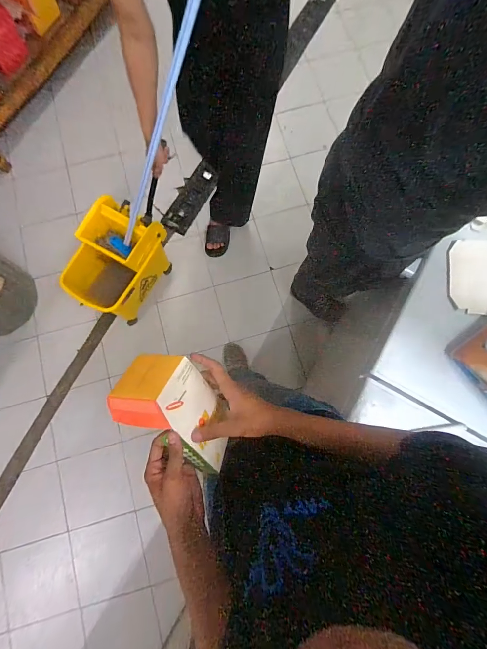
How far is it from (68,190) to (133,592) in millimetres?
1978

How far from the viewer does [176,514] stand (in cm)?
41.6

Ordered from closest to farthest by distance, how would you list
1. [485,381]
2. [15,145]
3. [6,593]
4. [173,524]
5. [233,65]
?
[173,524]
[485,381]
[233,65]
[6,593]
[15,145]

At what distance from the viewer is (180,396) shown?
46.3 centimetres

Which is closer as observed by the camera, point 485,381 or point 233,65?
point 485,381

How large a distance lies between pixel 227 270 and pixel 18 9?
151.9cm

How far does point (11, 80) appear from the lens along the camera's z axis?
160.0 centimetres

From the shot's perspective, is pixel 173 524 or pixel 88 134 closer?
pixel 173 524

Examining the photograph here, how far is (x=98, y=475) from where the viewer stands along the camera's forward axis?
1.480 metres

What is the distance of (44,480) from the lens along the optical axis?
1475 millimetres

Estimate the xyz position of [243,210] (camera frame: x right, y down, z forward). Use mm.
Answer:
(-1, -542, 1536)

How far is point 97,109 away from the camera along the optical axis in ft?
5.787

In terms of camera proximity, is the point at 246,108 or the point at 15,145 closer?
the point at 246,108

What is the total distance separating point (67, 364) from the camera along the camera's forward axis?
1.575 m

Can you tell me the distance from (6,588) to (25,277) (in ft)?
4.468

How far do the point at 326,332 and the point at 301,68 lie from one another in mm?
1465

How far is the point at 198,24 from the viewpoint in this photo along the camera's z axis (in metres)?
1.023

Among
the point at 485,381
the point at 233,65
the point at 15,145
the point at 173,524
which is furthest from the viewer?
the point at 15,145

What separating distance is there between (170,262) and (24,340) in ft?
2.613

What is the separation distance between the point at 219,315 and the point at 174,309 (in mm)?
225

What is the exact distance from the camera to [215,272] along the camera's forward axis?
1659mm

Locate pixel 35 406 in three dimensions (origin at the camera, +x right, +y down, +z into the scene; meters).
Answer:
(-0.996, 0.391, 1.542)

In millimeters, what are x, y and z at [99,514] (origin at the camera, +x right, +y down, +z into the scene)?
(-651, 858, 1453)
